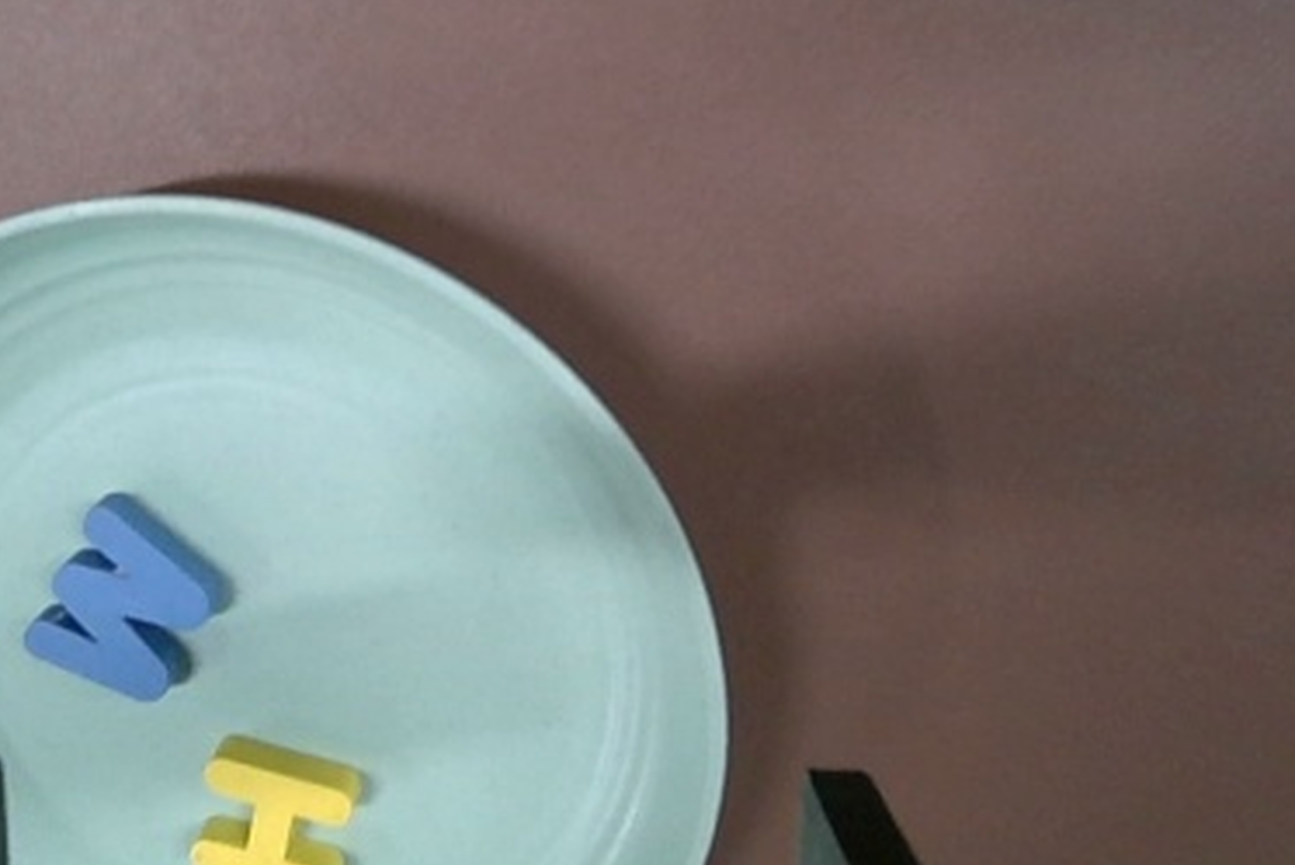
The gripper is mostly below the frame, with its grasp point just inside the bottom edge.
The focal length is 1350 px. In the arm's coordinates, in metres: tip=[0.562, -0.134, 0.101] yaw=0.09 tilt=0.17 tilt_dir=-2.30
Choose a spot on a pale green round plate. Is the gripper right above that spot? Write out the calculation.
Pale green round plate: at (466, 616)
Spot straight below the gripper: (502, 538)
Gap right in the image ≈ -0.008 m
Gap up in the image ≈ -0.016 m
Image right, in the arm's axes = (cos(yaw), sin(yaw)) = (cos(0.09), sin(0.09)) = (0.996, 0.090)
Image up, in the arm's axes = (-sin(yaw), cos(yaw)) = (-0.090, 0.996)
Move = gap right * image right + gap up * image up = -0.008 * (0.996, 0.090) + (-0.016) * (-0.090, 0.996) = (-0.007, -0.017) m
Target = tip + move = (0.562, -0.134) + (-0.007, -0.017) = (0.555, -0.151) m
Distance to move = sqrt((-0.007)^2 + (-0.017)^2) = 0.018 m
Lined up (within 0.02 m)? 0.018 < 0.02, so yes
